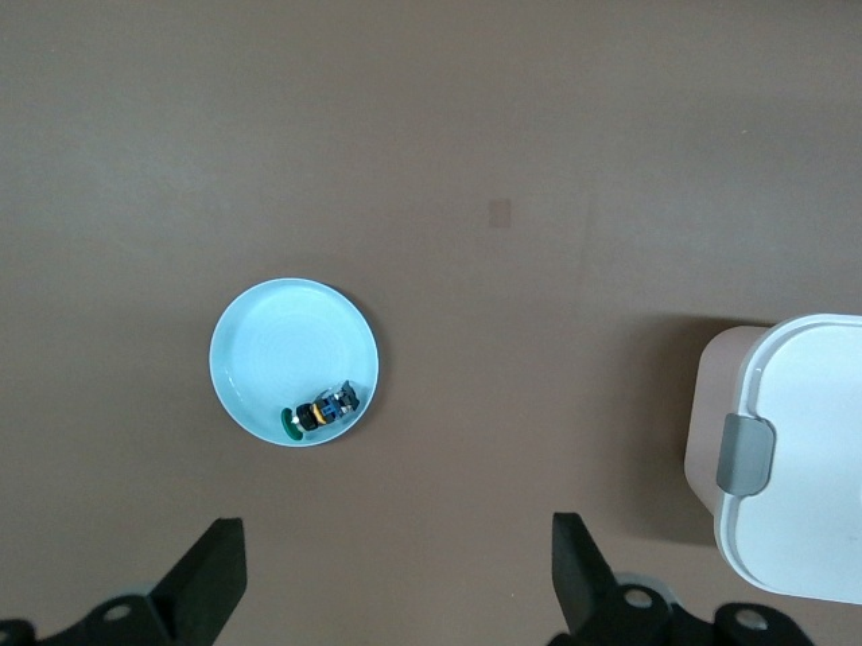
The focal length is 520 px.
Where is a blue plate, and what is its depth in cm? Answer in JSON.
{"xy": [291, 339], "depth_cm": 57.5}
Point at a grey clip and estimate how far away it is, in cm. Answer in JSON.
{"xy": [749, 438], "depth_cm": 41.4}
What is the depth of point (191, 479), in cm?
60.1
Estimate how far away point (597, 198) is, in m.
0.547
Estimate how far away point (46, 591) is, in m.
0.623
